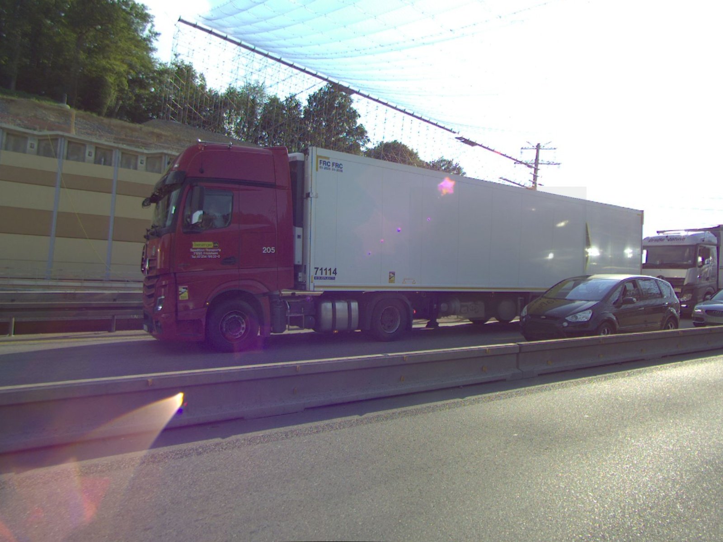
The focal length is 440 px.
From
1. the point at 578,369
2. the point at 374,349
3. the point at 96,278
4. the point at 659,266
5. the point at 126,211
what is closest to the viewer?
the point at 578,369

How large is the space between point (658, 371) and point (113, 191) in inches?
1946

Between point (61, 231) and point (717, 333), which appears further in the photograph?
point (61, 231)

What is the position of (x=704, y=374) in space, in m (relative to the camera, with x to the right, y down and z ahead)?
(5.41, 1.57, 7.36)

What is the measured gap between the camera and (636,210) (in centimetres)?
1656

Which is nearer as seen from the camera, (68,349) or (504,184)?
(68,349)

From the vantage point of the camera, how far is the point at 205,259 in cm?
800

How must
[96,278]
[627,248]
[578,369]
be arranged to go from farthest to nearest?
[96,278], [627,248], [578,369]

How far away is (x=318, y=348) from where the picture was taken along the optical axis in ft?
28.3

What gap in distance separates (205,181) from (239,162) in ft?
2.51

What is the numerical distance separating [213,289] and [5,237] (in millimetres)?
43471

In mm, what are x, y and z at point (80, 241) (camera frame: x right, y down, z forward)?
(-28028, -2779, 42676)

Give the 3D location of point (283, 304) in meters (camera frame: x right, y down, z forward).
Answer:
(-1.62, 0.66, 9.06)

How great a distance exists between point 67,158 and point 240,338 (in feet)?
150

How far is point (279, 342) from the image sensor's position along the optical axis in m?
9.11

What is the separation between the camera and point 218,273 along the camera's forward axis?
8.12 metres

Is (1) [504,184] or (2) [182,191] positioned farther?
(1) [504,184]

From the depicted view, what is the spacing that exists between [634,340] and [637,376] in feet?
7.86

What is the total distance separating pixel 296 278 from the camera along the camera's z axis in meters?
9.32

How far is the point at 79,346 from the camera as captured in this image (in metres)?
7.98

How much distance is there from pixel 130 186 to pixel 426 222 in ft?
146

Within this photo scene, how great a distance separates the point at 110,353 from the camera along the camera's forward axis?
7.44 metres

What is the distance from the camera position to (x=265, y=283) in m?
8.65
